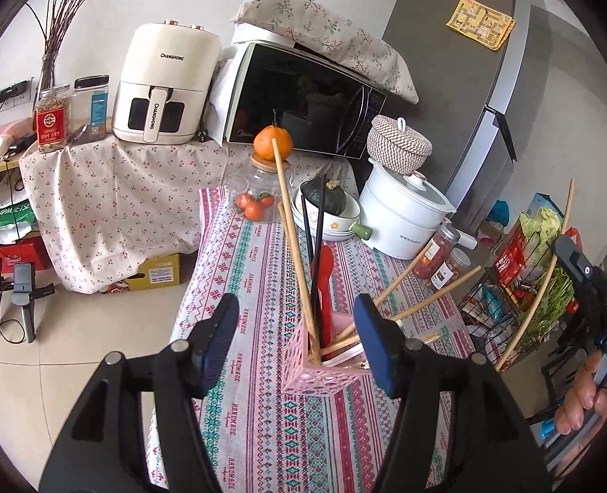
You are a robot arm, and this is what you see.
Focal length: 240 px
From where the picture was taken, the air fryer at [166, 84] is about 0.35 m away.
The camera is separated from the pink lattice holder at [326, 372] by 0.21 m.
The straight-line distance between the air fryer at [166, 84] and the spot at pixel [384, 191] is 0.53 m.
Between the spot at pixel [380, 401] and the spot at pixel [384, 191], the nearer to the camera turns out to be the spot at pixel [380, 401].
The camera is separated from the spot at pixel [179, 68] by 0.34 m.
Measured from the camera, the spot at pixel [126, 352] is 0.43 m away.
